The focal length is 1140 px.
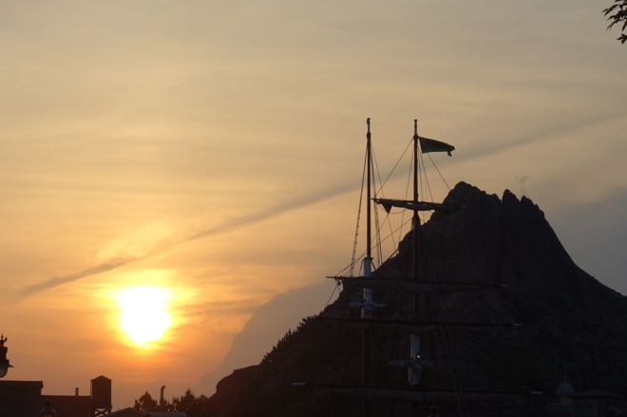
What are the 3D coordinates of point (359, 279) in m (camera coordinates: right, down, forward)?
(2.87, 4.45, 71.02)

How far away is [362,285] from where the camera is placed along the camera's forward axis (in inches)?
2766

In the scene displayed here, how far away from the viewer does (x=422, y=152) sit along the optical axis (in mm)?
75613

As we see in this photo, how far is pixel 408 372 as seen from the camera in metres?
70.2

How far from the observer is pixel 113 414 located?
7560 centimetres

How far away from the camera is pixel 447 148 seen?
75205 millimetres

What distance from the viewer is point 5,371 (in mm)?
28153

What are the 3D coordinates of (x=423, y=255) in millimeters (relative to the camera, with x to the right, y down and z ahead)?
(7687, 3267, 79871)

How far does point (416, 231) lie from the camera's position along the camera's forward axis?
257ft

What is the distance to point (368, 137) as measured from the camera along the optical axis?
75527 millimetres

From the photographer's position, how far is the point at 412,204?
3017 inches

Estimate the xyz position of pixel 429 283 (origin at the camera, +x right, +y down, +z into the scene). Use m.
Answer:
(7.43, 4.80, 72.76)
